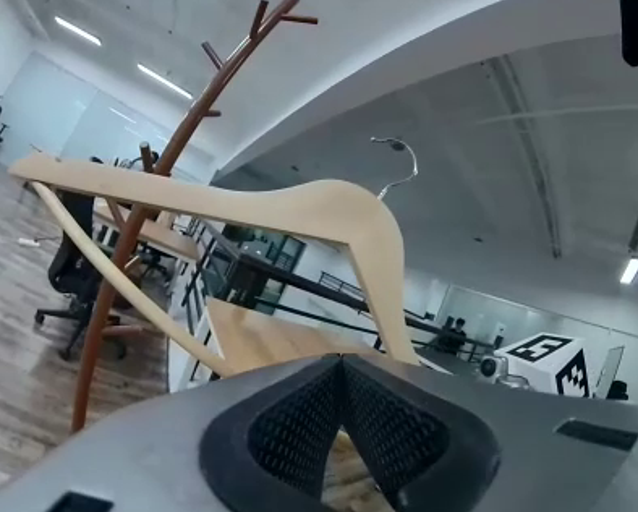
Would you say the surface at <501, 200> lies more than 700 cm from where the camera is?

no

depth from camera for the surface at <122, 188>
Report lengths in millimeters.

122 mm

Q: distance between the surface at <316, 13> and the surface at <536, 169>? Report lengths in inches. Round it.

127 in

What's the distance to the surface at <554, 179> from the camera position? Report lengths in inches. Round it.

90 in

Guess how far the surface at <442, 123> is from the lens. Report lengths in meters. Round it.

2.56 m

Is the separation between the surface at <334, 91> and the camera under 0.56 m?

no

